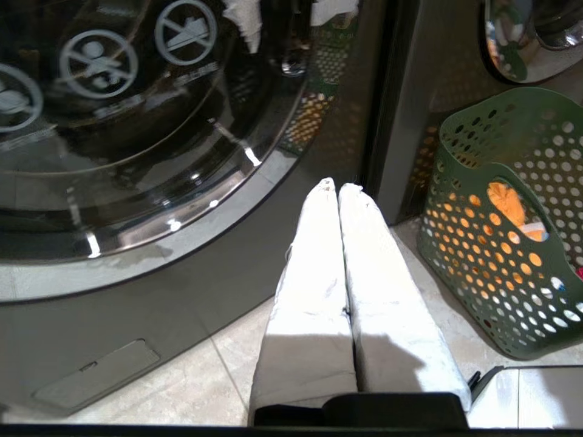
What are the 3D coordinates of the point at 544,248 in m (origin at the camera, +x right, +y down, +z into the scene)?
(0.324, 0.039, 0.493)

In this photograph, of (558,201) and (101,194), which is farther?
(558,201)

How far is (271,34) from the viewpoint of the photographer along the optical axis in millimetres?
394

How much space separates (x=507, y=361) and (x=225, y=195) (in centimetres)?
60.8

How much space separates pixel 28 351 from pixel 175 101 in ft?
1.22

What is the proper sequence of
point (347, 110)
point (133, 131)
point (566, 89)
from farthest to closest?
1. point (566, 89)
2. point (347, 110)
3. point (133, 131)

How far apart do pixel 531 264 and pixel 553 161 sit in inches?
11.53

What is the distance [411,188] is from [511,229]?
0.27m

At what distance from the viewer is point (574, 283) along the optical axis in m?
0.47

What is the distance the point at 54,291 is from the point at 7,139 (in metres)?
0.18

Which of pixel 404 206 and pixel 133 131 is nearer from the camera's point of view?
pixel 133 131

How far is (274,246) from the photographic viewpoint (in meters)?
0.66

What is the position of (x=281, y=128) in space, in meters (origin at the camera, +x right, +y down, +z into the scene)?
(-0.012, -0.106, 0.468)

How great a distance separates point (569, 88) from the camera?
81.1 cm

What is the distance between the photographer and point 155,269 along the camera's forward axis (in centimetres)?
50.6

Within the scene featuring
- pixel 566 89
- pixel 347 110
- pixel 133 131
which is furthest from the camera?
pixel 566 89

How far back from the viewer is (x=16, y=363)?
1.649 feet

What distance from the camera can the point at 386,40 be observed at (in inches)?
20.29

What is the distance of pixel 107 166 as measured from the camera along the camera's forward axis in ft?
1.29

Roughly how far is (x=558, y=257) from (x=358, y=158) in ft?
1.03

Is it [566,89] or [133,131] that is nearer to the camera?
[133,131]

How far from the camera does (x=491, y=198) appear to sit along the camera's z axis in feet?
1.81

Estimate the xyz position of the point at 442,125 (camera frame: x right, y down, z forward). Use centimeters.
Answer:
(24.8, -15.2, 64.3)
